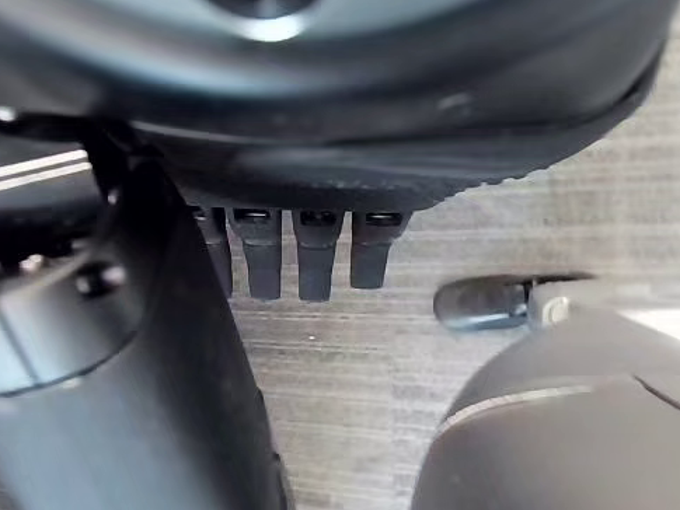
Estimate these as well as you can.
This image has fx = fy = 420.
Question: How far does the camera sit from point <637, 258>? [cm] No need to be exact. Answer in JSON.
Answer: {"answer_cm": 54}

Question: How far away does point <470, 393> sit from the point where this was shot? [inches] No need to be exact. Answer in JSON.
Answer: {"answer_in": 8}

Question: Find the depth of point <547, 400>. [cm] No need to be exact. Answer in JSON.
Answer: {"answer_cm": 17}

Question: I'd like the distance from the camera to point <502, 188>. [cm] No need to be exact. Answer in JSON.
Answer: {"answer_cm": 58}

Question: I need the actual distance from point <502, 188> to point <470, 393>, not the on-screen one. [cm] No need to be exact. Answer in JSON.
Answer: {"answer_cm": 43}

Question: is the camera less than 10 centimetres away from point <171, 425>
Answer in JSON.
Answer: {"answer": true}

